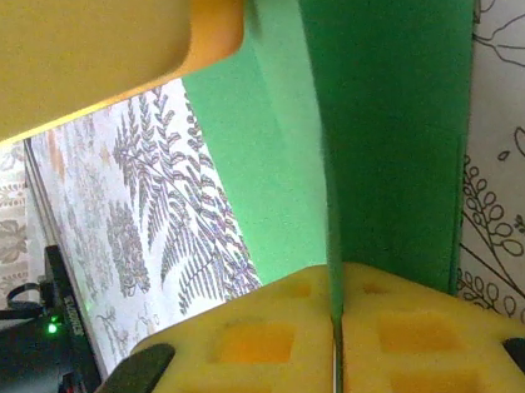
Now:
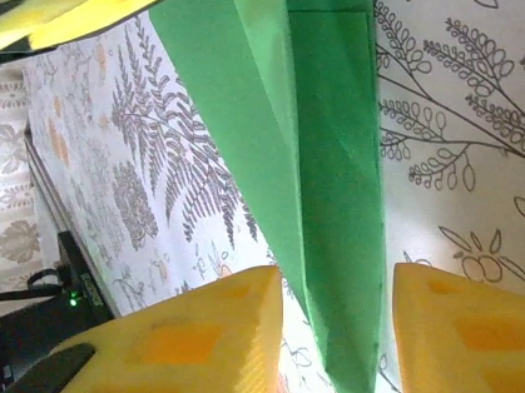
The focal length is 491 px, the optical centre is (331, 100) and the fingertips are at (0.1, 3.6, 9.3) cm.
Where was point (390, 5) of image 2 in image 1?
[472, 156]
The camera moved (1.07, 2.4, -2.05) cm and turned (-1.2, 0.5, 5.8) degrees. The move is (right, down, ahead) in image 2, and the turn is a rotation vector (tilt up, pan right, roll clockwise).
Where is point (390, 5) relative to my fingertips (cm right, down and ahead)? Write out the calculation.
In image 1: (472, 156)
Lens distortion: small
Corrected for the turn = (472, 156) rotated by (1.2, -0.5, -5.8) degrees = (472, 131)
Parallax in y = 131 - 5 = 126 px
Pixels from centre = 131 - 100 = 31 px
Depth = (focal length × move down - pixels from centre × move ahead) / parallax = (491 × 2.4 - 31 × (-2.05)) / 126 = (1178.4 - (-63.55)) / 126 = 1241.95 / 126 = 9.9 cm
Right of the camera = (x - centre x) × depth / focal length = (390 - 331) × 9.9 / 491 = 1.2 cm
Down from the camera = (y - centre y) × depth / focal length = (5 - 100) × 9.9 / 491 = -1.9 cm
Offset = (right, down, depth) - fingertips = (1.2, -1.9, 9.9) - (0.1, 3.6, 9.3) = (1.1, -5.5, 0.6) cm
Is that point where the fingertips would close? no
